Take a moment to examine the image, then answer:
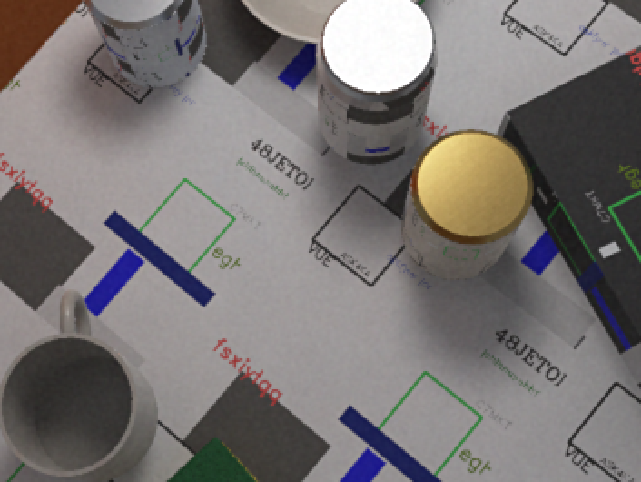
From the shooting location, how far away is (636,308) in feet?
2.43

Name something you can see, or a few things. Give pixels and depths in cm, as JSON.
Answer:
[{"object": "can", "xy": [146, 6], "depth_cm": 73.9}, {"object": "mug", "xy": [77, 402], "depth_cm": 78.1}]

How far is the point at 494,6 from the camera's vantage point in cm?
85.5

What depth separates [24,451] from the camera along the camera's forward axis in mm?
706

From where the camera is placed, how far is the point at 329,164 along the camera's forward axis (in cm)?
82.7

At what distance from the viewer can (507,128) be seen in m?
0.79

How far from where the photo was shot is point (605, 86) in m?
0.78

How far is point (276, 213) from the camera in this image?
0.82 metres

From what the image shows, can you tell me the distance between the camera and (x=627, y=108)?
77.3 cm
